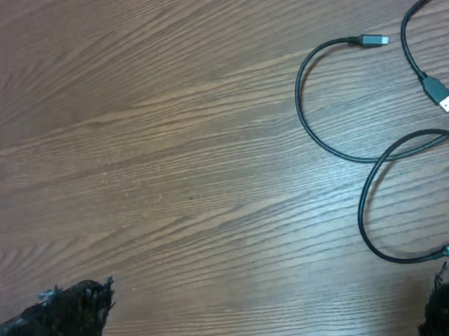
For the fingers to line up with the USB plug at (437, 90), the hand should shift 0.166 meters right.
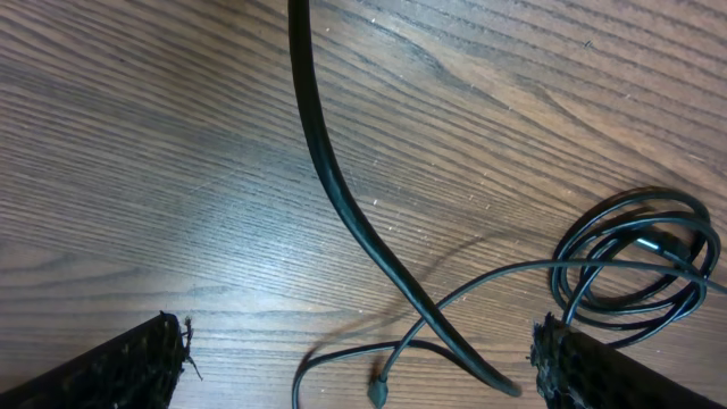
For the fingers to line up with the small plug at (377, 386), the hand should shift 0.010 meters right.
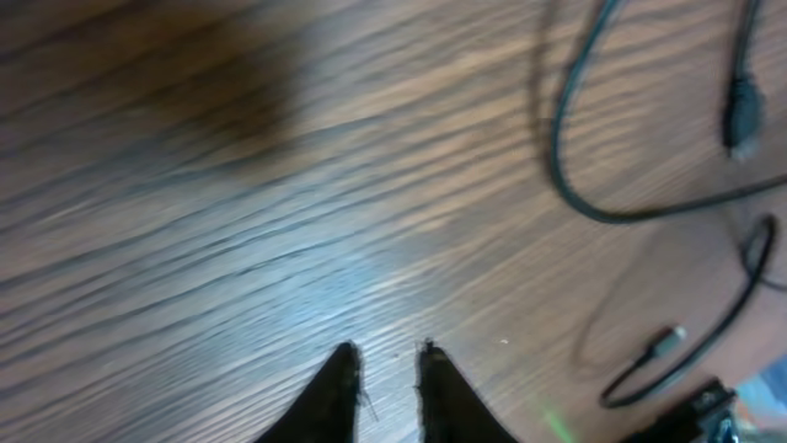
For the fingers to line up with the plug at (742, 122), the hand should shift 0.162 meters right.
